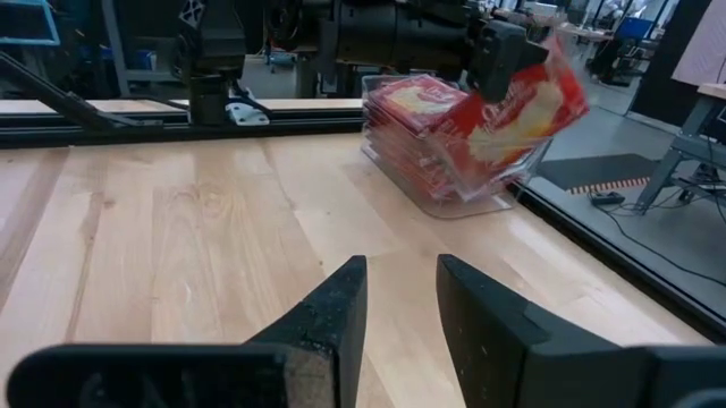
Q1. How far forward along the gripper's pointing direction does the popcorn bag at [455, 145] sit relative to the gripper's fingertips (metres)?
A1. 0.299 meters

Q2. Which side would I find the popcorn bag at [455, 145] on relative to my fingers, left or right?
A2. right

